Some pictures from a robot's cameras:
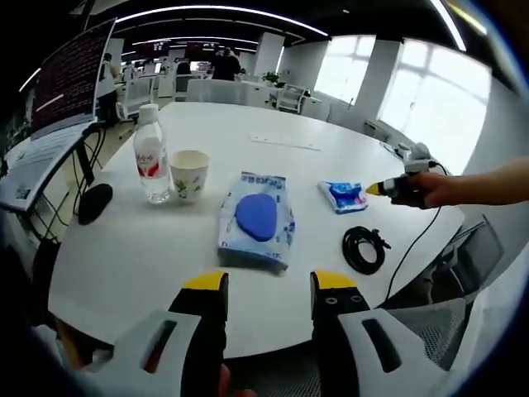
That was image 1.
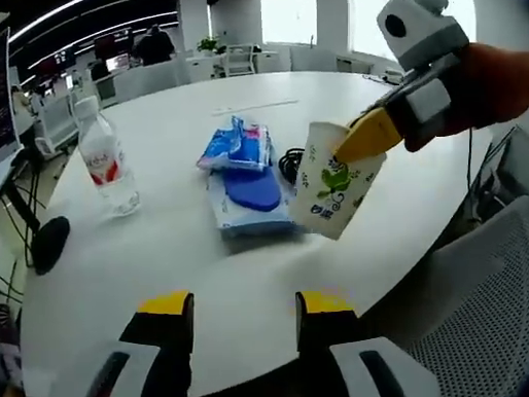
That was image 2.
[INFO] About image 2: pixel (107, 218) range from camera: 0.27 m
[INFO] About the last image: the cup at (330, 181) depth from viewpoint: 0.15 m
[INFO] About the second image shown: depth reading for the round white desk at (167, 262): 0.22 m
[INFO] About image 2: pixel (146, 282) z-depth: 0.20 m
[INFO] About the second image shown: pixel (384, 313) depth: 0.18 m
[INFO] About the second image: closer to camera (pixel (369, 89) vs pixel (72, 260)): pixel (72, 260)
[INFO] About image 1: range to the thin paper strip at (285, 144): 0.63 m
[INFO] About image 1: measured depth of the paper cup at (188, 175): 0.26 m
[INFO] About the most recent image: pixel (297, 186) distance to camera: 0.17 m
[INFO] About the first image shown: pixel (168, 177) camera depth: 0.27 m
